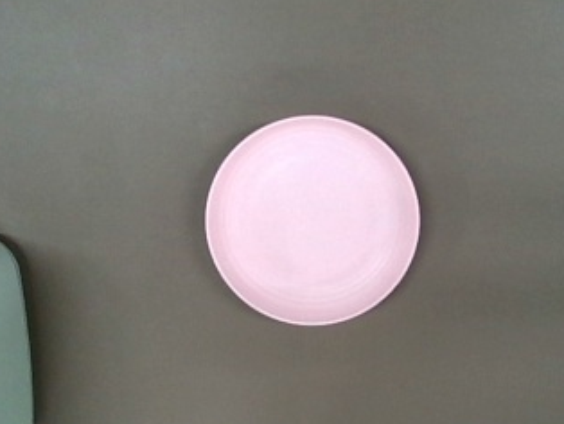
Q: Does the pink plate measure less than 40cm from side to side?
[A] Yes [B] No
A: A
